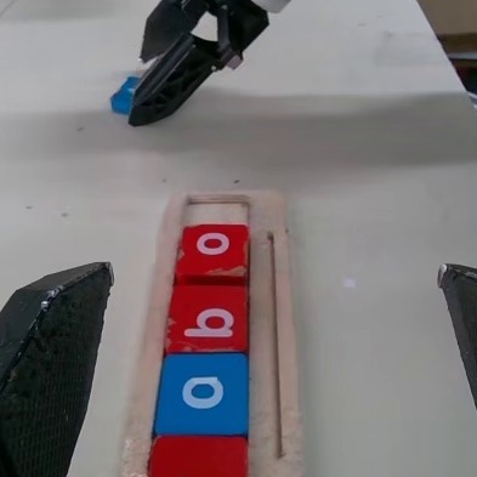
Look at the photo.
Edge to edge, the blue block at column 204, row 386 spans 0.031 m.
